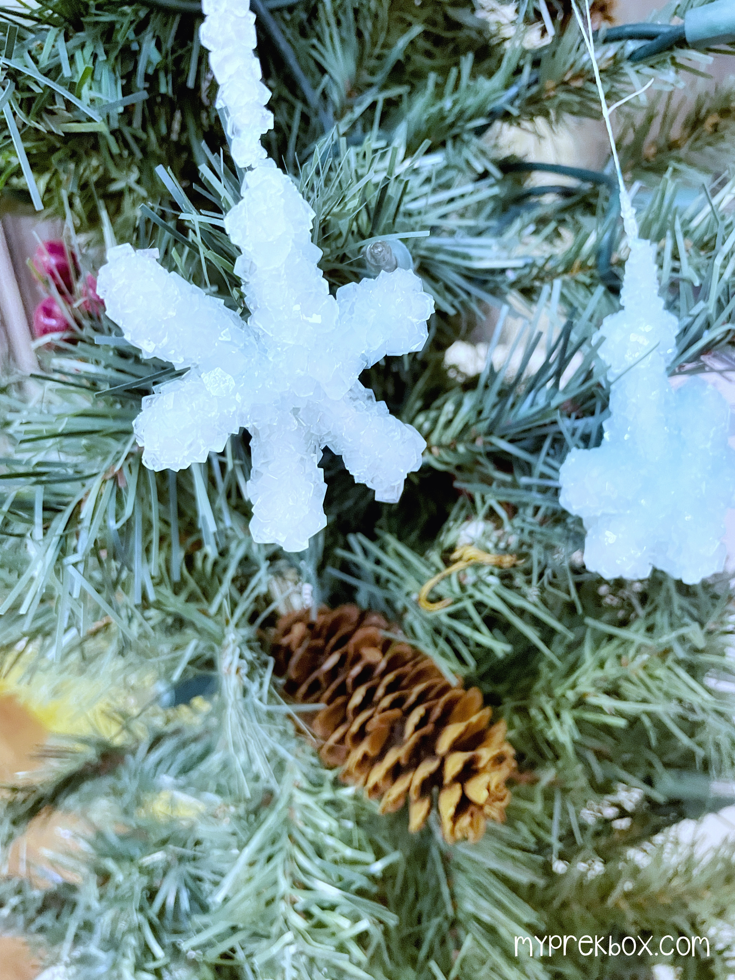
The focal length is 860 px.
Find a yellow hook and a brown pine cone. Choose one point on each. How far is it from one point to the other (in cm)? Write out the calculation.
Yellow hook: at (457, 565), depth: about 21.6 cm
Brown pine cone: at (395, 719), depth: about 21.8 cm
Offset across the image: about 4.2 cm
Depth offset = 21.8 - 21.6 = 0.2 cm
Distance = sqrt(offset across the image^2 + depth offset^2) = sqrt(4.2^2 + 0.2^2) = 4.2 cm
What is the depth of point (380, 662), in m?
0.221
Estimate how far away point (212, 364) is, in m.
0.163
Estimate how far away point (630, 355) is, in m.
0.197
